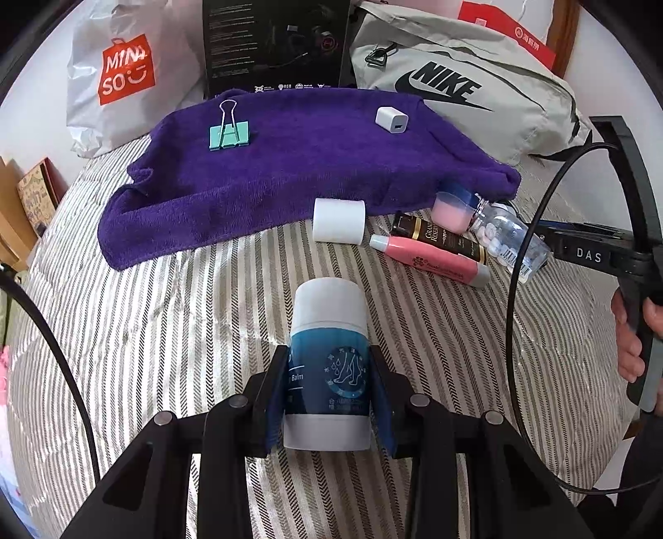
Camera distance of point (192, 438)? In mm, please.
61 mm
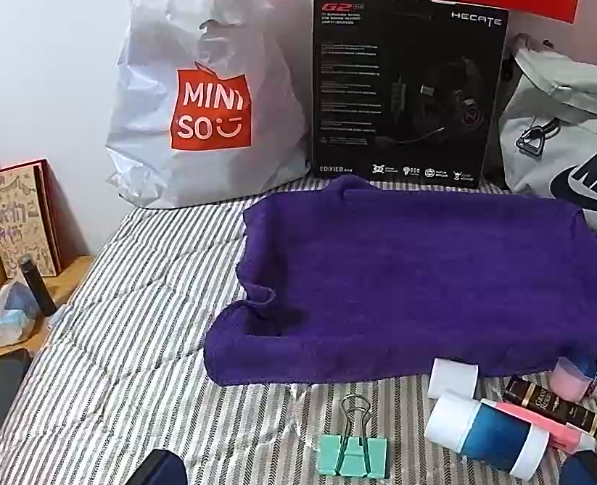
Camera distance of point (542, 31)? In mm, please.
473 mm
